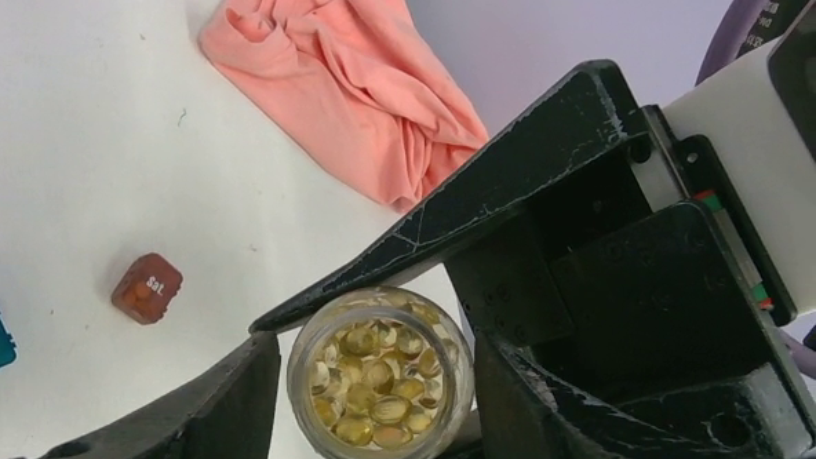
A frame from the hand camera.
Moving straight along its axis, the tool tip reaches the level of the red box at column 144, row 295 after 11.5 cm.
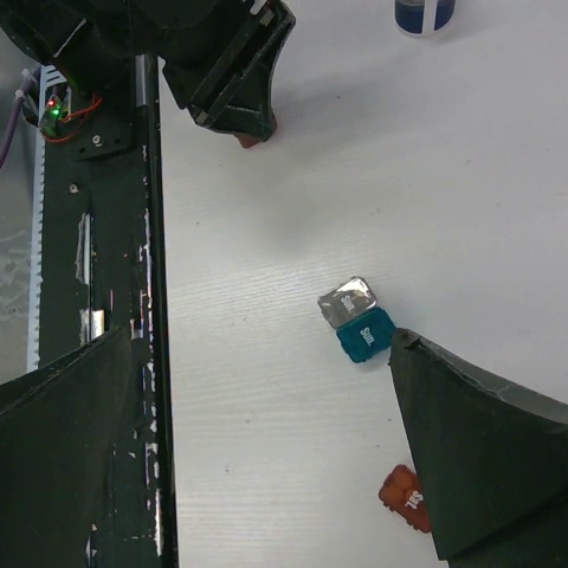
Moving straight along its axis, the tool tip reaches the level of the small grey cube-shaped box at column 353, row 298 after 12.7 cm.
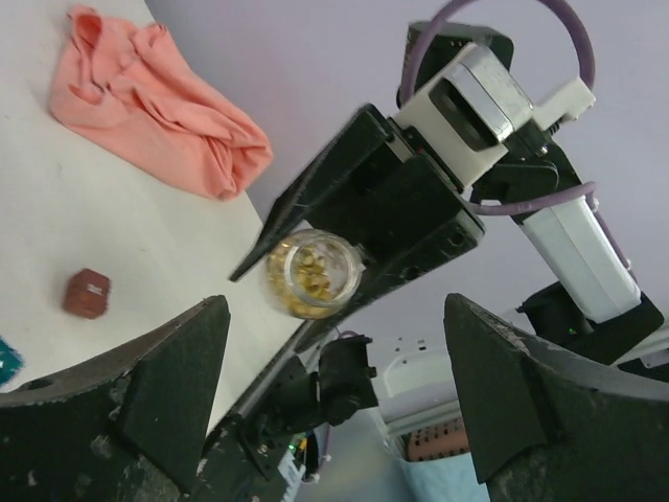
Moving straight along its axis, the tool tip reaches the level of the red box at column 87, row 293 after 11.1 cm.
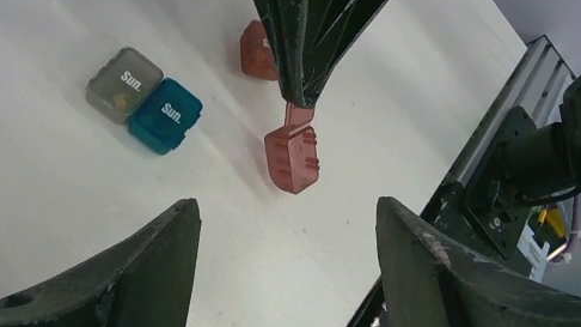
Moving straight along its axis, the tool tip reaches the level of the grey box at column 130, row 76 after 11.7 cm.
